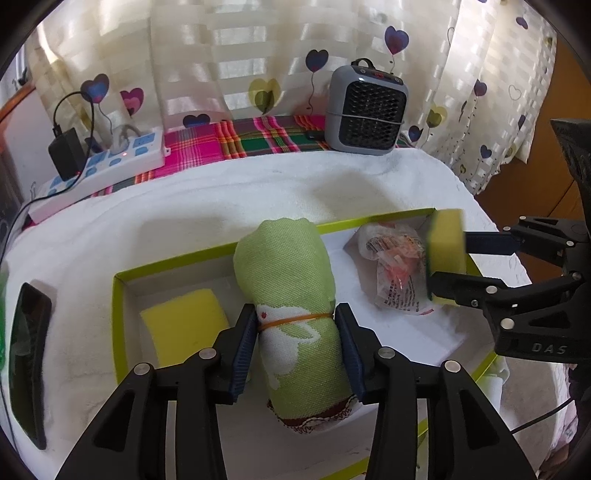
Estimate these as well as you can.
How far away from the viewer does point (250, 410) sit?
About 10.9 centimetres

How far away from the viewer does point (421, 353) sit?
About 14.1 centimetres

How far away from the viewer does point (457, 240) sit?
About 13.4 centimetres

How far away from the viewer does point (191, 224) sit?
About 18.5 centimetres

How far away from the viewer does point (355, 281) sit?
About 16.8 centimetres

